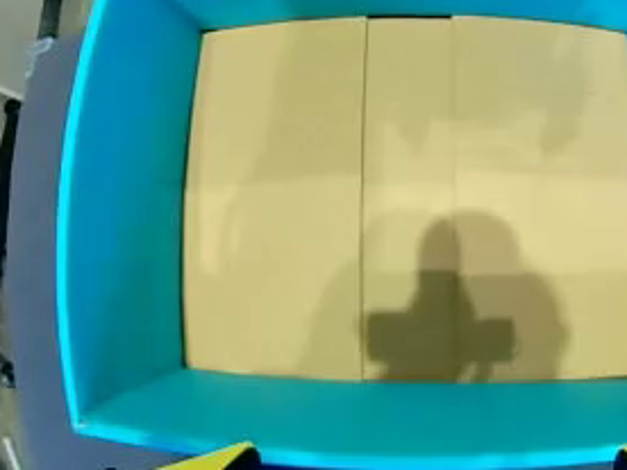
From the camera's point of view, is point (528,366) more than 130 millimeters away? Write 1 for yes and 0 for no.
1
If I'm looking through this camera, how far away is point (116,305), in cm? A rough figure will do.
29
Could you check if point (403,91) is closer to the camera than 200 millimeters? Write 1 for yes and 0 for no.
0
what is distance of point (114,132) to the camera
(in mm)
292
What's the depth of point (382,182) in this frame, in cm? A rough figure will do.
34
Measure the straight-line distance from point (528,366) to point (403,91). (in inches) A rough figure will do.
9
